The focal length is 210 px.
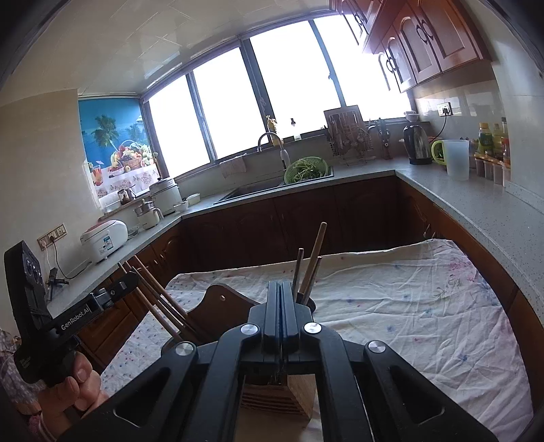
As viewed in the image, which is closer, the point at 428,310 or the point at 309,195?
the point at 428,310

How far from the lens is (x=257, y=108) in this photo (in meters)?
1.674

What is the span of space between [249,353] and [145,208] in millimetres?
1627

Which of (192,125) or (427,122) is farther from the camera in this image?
(192,125)

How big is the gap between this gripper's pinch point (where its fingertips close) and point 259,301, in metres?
0.324

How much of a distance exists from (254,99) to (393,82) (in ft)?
3.995

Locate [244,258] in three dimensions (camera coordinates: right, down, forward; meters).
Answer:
(-0.219, 0.177, 1.438)

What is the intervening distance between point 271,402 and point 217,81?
229.4 cm

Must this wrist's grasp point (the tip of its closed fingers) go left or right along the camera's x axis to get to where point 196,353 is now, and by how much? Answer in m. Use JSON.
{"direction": "left", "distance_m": 0.031}

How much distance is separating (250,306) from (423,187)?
75.8 cm

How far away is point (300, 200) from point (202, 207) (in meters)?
0.724

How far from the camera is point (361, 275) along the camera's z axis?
40.7cm

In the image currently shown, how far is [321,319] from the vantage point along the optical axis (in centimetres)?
34.3

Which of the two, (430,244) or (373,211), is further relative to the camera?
(373,211)

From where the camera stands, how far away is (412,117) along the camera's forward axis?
1.246 m

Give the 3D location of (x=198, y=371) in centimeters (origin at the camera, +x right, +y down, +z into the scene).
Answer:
(-2.9, 5.0, 6.1)

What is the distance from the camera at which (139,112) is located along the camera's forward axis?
1.739 metres

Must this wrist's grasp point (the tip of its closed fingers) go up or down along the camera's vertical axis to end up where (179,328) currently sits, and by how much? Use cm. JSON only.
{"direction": "down", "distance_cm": 7.8}

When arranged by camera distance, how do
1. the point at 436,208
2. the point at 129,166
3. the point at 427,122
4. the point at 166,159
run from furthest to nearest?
1. the point at 166,159
2. the point at 129,166
3. the point at 427,122
4. the point at 436,208

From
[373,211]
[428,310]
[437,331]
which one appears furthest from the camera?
[373,211]

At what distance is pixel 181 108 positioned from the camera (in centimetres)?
179.1

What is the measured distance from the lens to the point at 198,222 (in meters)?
1.404

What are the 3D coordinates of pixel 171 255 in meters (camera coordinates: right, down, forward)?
(-0.710, 0.151, 1.282)

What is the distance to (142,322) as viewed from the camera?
0.449 metres

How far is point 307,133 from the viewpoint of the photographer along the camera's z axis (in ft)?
5.126

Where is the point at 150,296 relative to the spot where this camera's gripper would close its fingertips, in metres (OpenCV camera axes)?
(-0.149, 0.038, 0.076)

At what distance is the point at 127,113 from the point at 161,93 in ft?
1.484
